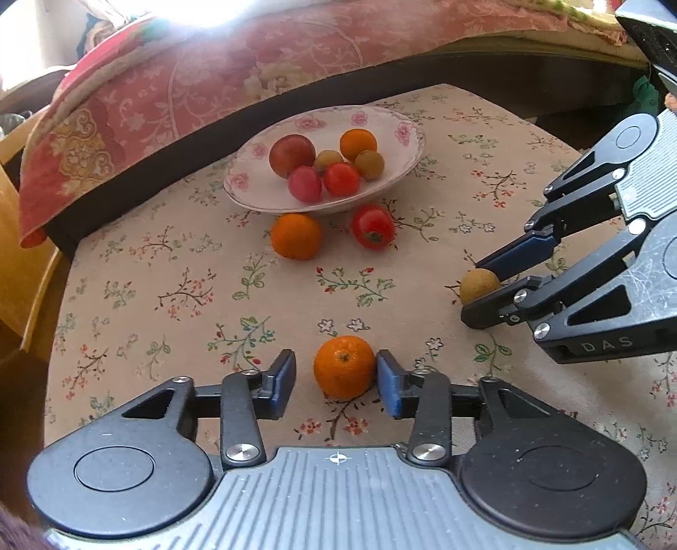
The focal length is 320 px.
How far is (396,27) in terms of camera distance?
0.313 metres

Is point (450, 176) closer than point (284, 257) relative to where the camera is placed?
No

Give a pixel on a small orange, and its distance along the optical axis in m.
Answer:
[344,367], 0.142 m

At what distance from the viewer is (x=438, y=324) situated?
7.00 inches

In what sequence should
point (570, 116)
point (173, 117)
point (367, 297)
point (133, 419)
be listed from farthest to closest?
point (570, 116), point (173, 117), point (367, 297), point (133, 419)

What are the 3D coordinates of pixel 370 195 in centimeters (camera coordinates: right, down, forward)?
(2.2, -6.2, 21.0)

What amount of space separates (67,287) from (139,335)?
173mm

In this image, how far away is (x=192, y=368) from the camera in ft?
0.612

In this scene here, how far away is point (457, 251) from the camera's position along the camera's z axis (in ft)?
0.680

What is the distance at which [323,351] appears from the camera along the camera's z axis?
0.490ft

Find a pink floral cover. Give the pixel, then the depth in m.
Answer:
[211, 85], 0.297 m

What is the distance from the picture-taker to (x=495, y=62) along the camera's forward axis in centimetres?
38.9

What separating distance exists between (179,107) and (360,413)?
371 millimetres

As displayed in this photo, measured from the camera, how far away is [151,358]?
195 mm

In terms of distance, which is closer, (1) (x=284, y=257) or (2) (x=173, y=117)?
(1) (x=284, y=257)

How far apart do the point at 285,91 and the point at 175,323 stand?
29.4cm

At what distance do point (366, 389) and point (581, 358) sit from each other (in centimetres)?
10.0

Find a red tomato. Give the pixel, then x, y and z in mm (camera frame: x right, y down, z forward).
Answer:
(372,226), at (23, -39, 205)

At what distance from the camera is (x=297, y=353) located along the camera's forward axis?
0.183 m

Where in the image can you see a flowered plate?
[393,126]

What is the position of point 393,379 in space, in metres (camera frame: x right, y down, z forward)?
(0.021, 0.035, 0.113)
